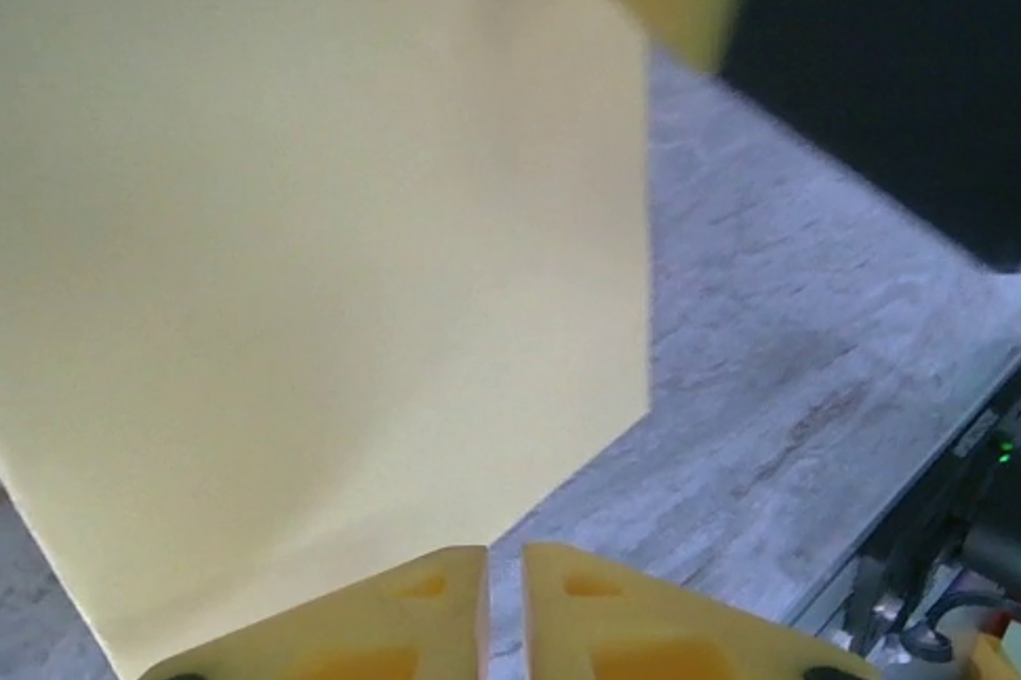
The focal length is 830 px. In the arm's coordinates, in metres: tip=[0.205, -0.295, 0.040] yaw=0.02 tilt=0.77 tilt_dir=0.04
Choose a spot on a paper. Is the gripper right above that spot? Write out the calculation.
Paper: at (228, 133)
Spot straight below the gripper: (356, 474)
Gap right in the picture ≈ -0.012 m
Gap up in the picture ≈ 0.049 m
Picture right, in the arm's axes = (cos(yaw), sin(yaw)) = (cos(0.02), sin(0.02)) = (1.000, 0.020)
Picture up, in the arm's axes = (-sin(yaw), cos(yaw)) = (-0.020, 1.000)
Move = gap right × picture right + gap up × picture up = -0.012 × (1.000, 0.020) + 0.049 × (-0.020, 1.000) = (-0.013, 0.049) m
Goal = tip + move = (0.205, -0.295) + (-0.013, 0.049) = (0.192, -0.246) m
Length of the move = √((-0.013)² + 0.049²) = 0.051 m
Lined up (within 0.02 m)? 0.051 ≥ 0.02, so no
